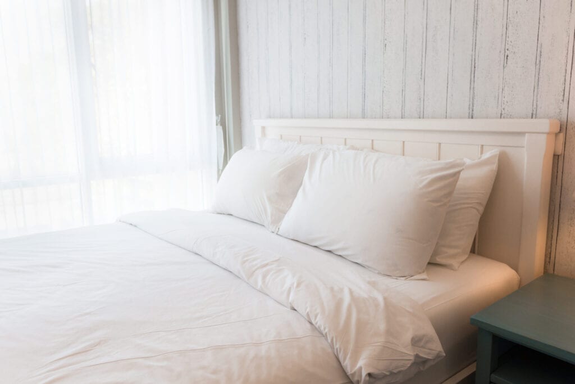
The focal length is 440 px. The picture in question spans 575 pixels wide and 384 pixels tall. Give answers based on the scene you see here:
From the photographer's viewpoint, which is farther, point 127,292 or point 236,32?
point 236,32

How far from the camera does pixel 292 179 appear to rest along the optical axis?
6.76ft

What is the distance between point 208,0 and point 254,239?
6.46ft

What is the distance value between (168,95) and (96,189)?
2.50 ft

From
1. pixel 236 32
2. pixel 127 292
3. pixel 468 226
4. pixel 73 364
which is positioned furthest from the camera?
pixel 236 32

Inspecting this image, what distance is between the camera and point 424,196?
57.5 inches

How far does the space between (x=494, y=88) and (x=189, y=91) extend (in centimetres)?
202

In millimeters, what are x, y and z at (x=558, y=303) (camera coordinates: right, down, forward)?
(807, 333, 1315)

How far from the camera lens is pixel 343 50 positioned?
88.0 inches

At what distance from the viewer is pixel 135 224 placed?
2.15 metres

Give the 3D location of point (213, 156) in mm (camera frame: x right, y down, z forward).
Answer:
(-536, -261, 3201)

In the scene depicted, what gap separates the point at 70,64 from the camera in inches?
99.2

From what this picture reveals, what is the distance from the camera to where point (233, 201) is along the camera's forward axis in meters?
2.23

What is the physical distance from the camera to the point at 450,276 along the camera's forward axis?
1486 mm

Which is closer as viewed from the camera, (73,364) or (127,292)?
(73,364)

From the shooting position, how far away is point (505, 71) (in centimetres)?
161

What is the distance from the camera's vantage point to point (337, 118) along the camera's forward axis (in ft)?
7.47

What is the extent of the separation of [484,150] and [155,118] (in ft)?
6.72

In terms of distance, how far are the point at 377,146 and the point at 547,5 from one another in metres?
0.84

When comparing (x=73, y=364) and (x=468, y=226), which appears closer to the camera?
(x=73, y=364)

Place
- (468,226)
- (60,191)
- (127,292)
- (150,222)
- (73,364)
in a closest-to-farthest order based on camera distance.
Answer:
(73,364)
(127,292)
(468,226)
(150,222)
(60,191)

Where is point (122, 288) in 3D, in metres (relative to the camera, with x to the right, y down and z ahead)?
(-0.51, 0.30, 1.36)

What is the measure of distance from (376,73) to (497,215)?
0.85m
